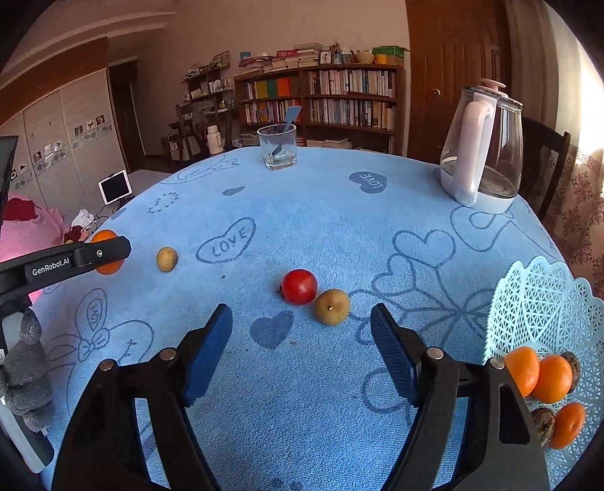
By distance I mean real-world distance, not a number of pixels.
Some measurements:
* **Euclidean the spot at pixel (314, 388)–the spot at pixel (236, 135):** 2.64 m
* **camera-nearest of the spot at pixel (321, 373) and the spot at pixel (126, 186):** the spot at pixel (321, 373)
* **the spot at pixel (118, 233) to the spot at pixel (126, 186) dist:** 1.27 m
* **the spot at pixel (389, 126) → the spot at pixel (337, 321) length:** 1.79 m
* **the spot at pixel (118, 233) depth:** 0.29 m
* **depth reading for the spot at pixel (314, 388):** 0.13 m
* **the spot at pixel (337, 321) camera distance:** 0.16 m
